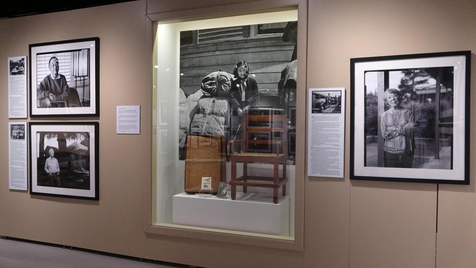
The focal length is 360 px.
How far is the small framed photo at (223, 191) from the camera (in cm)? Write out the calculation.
Endpoints: (225, 182), (221, 198)
Real size: about 17.3 cm
Size in pixels = sqrt((225 - 221)^2 + (198 - 182)^2) = 16 px
Depth = focal length * real size / size in pixels = 360 * 17.3 / 16 = 389.2 cm
